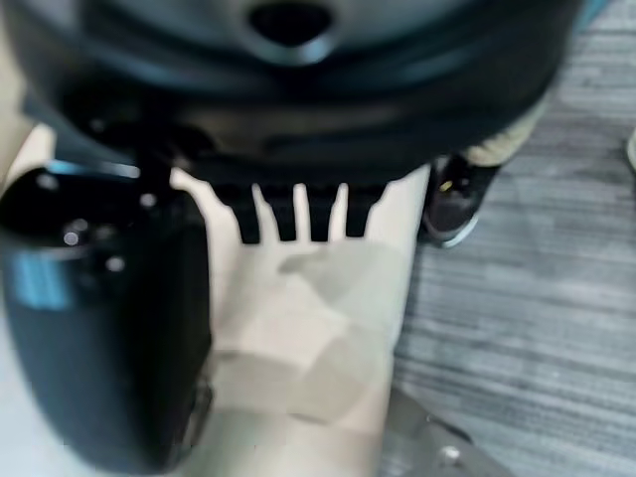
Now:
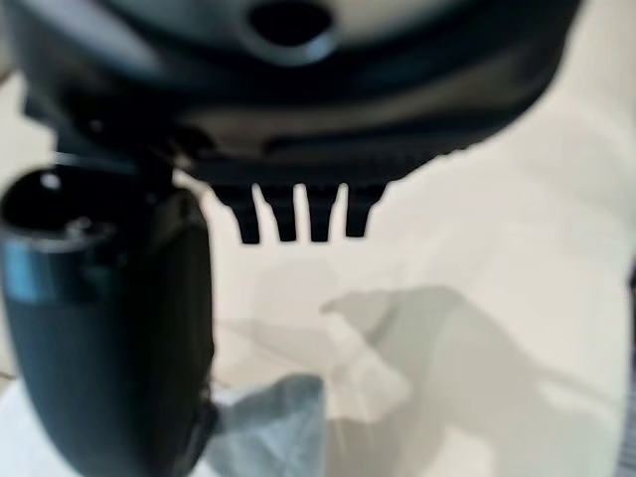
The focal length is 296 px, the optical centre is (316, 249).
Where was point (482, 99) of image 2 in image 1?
on the gripper
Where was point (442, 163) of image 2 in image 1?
hidden
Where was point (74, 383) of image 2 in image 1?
on the gripper
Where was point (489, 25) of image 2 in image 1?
on the gripper
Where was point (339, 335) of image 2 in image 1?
hidden
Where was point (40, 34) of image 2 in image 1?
on the gripper
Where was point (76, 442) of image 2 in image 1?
on the gripper
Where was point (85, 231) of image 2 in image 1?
on the gripper
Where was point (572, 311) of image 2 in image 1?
hidden
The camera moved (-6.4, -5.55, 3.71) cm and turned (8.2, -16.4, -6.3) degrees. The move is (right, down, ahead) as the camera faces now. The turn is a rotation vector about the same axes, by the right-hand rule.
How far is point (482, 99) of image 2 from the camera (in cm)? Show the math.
Same point in image 1: it moves with the camera, so can't triangulate
Depth by eye ~ 5.1 cm
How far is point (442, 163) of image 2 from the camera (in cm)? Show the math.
Same point in image 1: hidden, so can't triangulate
Depth by eye ~ 29.9 cm
